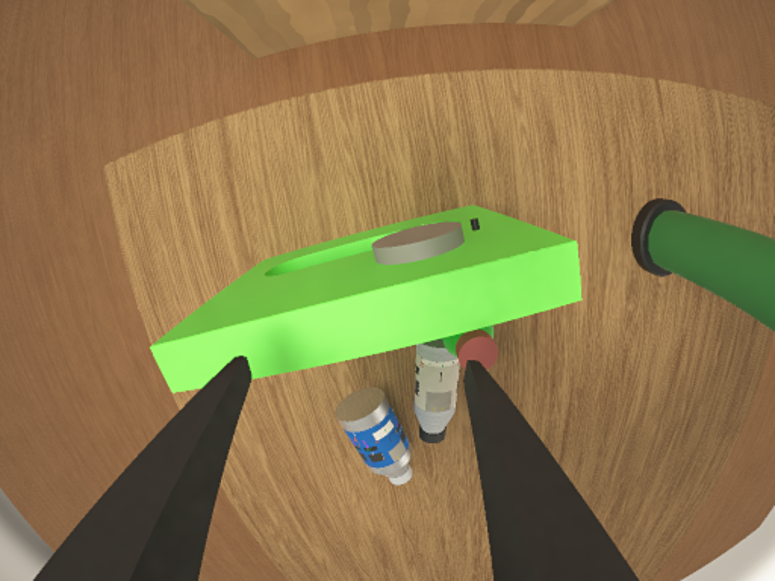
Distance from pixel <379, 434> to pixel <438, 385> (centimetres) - 8 cm
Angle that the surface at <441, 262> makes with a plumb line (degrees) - 1°
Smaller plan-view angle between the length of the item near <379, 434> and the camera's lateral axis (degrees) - 68°
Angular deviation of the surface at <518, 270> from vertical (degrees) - 90°
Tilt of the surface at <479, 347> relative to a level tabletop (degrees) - 1°
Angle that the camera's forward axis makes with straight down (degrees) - 18°
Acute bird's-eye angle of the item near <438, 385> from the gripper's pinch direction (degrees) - 89°
